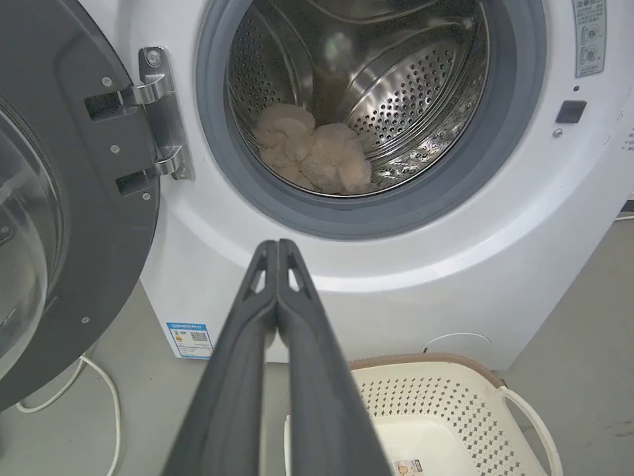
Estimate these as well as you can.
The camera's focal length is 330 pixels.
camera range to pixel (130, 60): 28 centimetres
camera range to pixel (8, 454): 48 centimetres
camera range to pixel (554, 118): 34 centimetres
